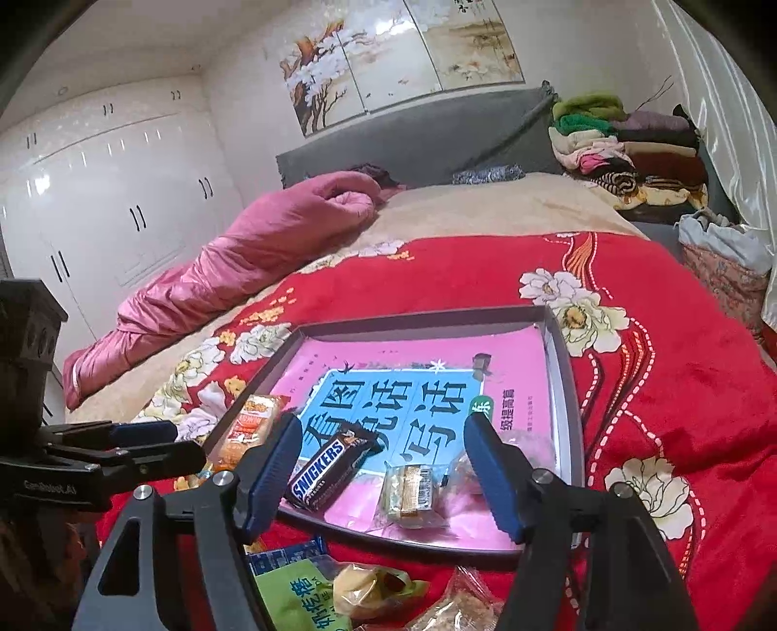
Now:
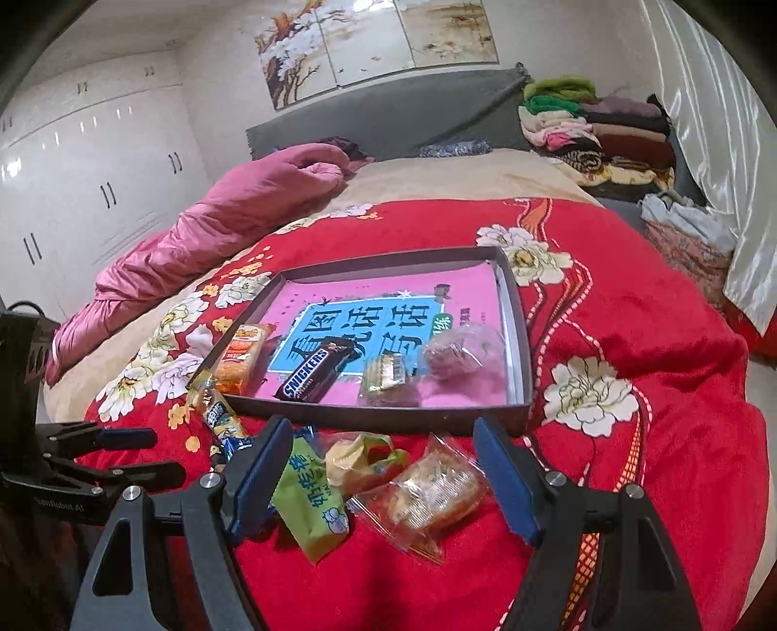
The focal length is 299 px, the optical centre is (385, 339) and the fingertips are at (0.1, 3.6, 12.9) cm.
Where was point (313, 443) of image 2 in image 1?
[321, 563]
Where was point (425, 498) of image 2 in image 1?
out of view
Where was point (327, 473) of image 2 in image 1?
[335, 601]
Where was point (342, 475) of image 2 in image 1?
[350, 609]
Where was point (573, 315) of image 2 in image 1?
[634, 403]
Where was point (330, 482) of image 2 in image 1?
[337, 611]
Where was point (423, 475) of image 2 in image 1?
[440, 625]
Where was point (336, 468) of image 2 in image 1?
[344, 601]
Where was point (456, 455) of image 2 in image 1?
[480, 597]
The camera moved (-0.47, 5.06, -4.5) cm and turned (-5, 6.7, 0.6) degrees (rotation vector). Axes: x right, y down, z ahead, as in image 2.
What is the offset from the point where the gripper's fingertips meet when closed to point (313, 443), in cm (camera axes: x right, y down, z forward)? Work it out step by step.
Same point in image 1: (321, 563)
Lens distortion: too large to triangulate
Estimated depth ≈ 18.8 cm
Right of the camera ≈ -4.8 cm
Down from the camera ≈ 7.0 cm
From the fingertips = (right, down, depth) - fingertips = (-4.8, 7.0, 18.8) - (0.1, 3.6, 12.9) = (-4.9, 3.4, 5.9) cm
Between the fingers? no
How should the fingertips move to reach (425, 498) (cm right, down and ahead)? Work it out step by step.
Same point in image 1: out of view, so can't triangulate
Estimated depth ≈ 13.7 cm
Right of the camera ≈ 2.0 cm
Down from the camera ≈ 8.1 cm
From the fingertips = (right, down, depth) - fingertips = (2.0, 8.1, 13.7) - (0.1, 3.6, 12.9) = (1.9, 4.5, 0.8) cm
Between the fingers? no
